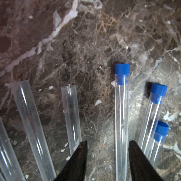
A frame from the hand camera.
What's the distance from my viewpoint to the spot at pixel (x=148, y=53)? 10.2 cm.
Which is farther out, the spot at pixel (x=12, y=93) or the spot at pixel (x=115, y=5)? The spot at pixel (x=12, y=93).
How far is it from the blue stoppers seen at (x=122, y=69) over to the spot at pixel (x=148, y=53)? 3.8 cm.
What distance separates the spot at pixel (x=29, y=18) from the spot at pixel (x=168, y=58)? 15.0 cm.
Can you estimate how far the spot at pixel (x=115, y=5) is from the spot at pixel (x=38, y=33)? 8.1 cm.
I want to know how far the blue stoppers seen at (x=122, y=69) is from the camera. 9.5 cm.
